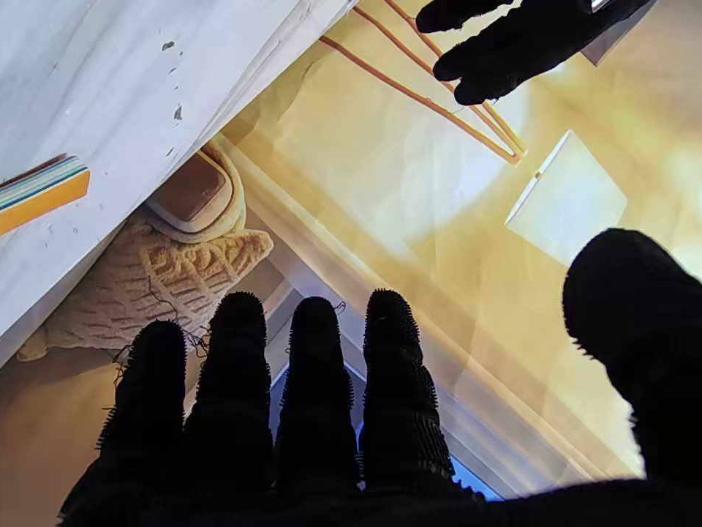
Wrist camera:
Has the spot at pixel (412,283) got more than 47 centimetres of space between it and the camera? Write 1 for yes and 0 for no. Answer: 1
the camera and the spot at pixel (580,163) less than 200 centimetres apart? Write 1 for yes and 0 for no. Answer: 1
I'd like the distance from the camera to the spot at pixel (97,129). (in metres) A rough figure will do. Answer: That's 0.25 metres.
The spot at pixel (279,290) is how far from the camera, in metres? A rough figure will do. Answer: Looks like 0.54 metres.
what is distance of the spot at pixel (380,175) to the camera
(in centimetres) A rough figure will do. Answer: Roughly 62 centimetres.
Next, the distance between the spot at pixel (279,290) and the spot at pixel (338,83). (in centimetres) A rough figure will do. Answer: 33 centimetres
